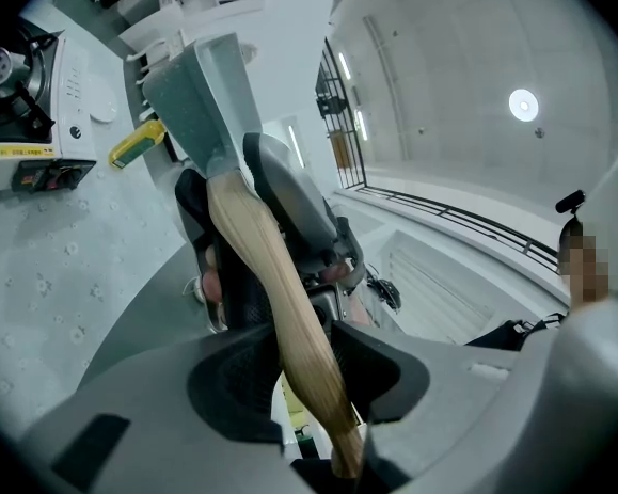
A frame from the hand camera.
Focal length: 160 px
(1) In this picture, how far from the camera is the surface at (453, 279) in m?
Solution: around 1.20m
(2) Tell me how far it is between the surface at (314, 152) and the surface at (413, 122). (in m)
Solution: around 2.41m
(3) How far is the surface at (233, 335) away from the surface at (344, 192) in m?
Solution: around 3.57m
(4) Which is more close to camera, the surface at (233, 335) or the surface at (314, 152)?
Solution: the surface at (233, 335)
